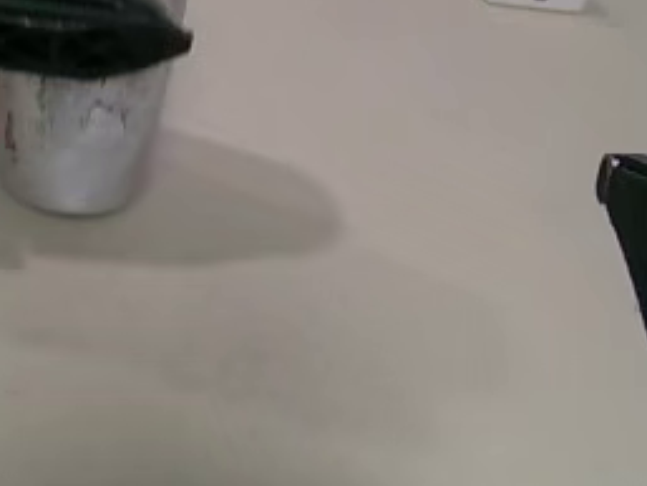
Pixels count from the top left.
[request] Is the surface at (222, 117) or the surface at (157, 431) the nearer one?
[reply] surface at (157, 431)
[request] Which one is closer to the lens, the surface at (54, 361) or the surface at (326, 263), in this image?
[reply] surface at (54, 361)
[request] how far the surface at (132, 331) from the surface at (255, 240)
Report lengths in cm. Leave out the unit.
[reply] 6.1
